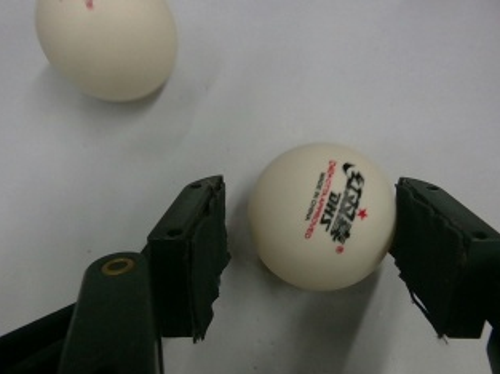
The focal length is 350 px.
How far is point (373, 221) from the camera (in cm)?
7.9
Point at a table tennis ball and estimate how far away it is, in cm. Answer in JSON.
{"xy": [321, 210], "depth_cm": 7.7}
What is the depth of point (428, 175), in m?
0.12
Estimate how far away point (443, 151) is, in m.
0.13
